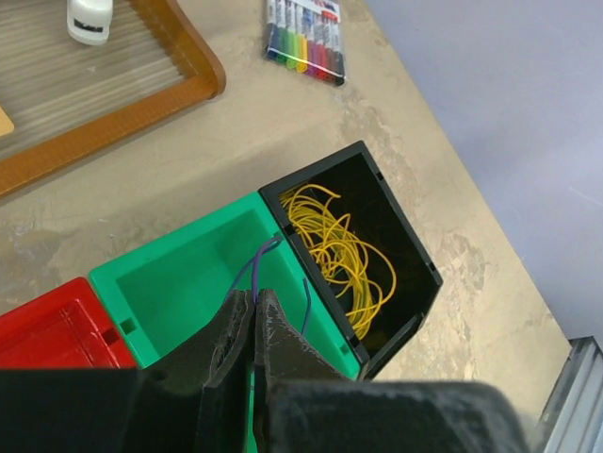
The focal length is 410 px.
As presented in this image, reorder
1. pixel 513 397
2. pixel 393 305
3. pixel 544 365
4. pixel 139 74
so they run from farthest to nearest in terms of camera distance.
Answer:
pixel 544 365 → pixel 513 397 → pixel 393 305 → pixel 139 74

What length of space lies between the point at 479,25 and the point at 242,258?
433mm

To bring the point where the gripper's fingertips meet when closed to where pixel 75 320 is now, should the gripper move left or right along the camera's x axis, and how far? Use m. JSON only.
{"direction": "left", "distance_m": 0.110}

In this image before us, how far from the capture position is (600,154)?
19.49 inches

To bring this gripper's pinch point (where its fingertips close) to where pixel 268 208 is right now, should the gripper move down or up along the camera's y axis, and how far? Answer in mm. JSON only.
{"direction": "up", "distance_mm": 39}

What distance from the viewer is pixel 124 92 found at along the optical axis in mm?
324

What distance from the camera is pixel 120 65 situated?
12.97 inches

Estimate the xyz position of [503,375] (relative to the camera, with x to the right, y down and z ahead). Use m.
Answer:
(0.237, 0.175, 0.487)

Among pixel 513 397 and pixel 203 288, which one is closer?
pixel 203 288

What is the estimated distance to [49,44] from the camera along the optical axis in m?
0.30

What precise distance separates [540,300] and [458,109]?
11.36 inches

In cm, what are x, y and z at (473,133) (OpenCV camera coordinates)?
(23.6, -12.8, 57.4)

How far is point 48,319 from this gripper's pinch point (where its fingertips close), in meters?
0.13

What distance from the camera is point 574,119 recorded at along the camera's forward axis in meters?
0.49

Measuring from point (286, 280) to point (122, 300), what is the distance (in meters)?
0.11

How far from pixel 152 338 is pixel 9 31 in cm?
25.2

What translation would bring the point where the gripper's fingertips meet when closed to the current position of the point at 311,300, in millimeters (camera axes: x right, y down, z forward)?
(23, 24, 127)

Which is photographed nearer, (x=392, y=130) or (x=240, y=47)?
(x=240, y=47)

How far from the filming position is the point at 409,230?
0.35 m

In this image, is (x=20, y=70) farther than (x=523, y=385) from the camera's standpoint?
No

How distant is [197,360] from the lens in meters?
0.08

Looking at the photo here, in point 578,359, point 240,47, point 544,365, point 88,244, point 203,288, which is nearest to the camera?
point 88,244

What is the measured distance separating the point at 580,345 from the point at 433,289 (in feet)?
1.31

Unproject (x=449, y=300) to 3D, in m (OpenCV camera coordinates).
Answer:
(0.169, 0.085, 0.474)

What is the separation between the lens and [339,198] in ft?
1.25

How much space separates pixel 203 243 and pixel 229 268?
6.9 centimetres

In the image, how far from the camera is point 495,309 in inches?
20.30
